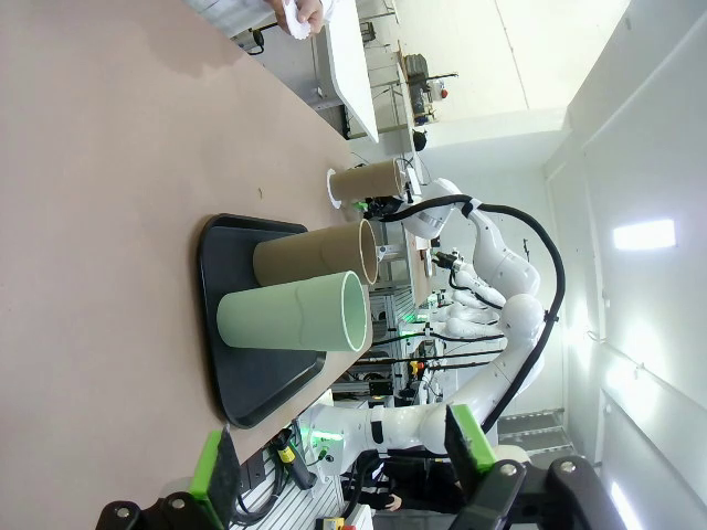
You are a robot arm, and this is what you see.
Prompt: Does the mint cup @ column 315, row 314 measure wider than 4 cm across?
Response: Yes

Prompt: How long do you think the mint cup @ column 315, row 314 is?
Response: close to 16.8 cm

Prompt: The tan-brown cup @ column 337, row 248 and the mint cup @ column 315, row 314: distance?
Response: Approximately 11.9 cm.

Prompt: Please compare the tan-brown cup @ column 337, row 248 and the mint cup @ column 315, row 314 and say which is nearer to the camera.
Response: It's the mint cup.

